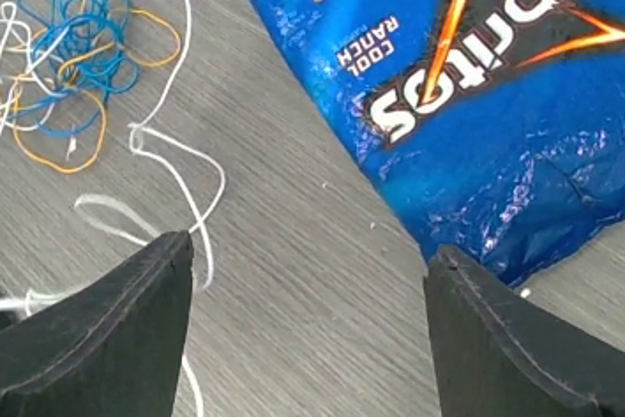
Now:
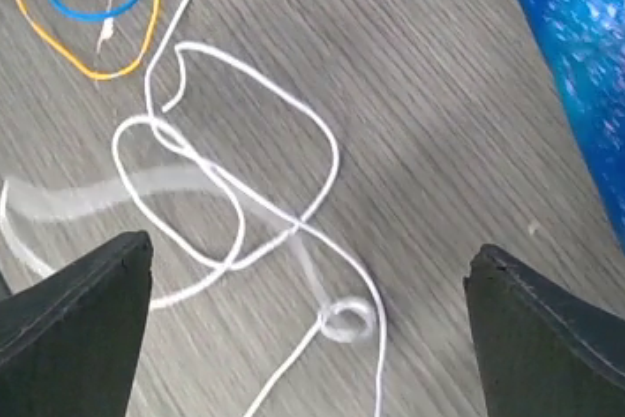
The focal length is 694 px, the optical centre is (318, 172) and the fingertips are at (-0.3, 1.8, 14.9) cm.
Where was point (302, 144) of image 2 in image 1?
[197, 176]
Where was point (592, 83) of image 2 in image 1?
[329, 96]
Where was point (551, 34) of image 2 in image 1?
[308, 81]
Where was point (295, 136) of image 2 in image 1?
[194, 174]
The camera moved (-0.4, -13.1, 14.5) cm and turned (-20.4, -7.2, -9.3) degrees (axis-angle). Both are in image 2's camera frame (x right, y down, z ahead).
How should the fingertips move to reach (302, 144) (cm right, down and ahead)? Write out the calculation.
Match in image 1: (197, 176)
Lens distortion: small
Without the rotation = (197, 176) rotated by (20.4, 7.2, 9.3) degrees = (303, -93)
Disparity in y = -93 − 144 = -237 px
Pixels from centre = -93 − 172 = -265 px
Depth = (focal length × move down − pixels from centre × move ahead) / disparity = (694 × (-13.1) − (-265) × 14.5) / (-237) = (-9091.4 − (-3842.5)) / (-237) = -5248.9 / (-237) = 22.1 cm
Right of the camera = (x − centre x) × depth / focal length = (302 − 318) × 22.1 / 694 = -0.5 cm
Down from the camera = (y − centre y) × depth / focal length = (144 − 172) × 22.1 / 694 = -0.9 cm
Offset = (right, down, depth) − fingertips = (-0.5, -0.9, 22.1) − (-0.3, 1.8, 14.9) = (-0.2, -2.7, 7.2) cm
Between the fingers? no
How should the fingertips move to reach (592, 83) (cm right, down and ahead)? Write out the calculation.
Match in image 1: (329, 96)
Lens distortion: small
Without the rotation = (329, 96) rotated by (20.4, 7.2, 9.3) degrees = (459, -167)
Disparity in y = -167 − 83 = -250 px
Pixels from centre = -167 − 172 = -339 px
Depth = (focal length × move down − pixels from centre × move ahead) / disparity = (694 × (-13.1) − (-339) × 14.5) / (-250) = (-9091.4 − (-4915.5)) / (-250) = -4175.9 / (-250) = 16.7 cm
Right of the camera = (x − centre x) × depth / focal length = (592 − 318) × 16.7 / 694 = 6.6 cm
Down from the camera = (y − centre y) × depth / focal length = (83 − 172) × 16.7 / 694 = -2.1 cm
Offset = (right, down, depth) − fingertips = (6.6, -2.1, 16.7) − (-0.3, 1.8, 14.9) = (6.9, -3.9, 1.8) cm
Between the fingers? no
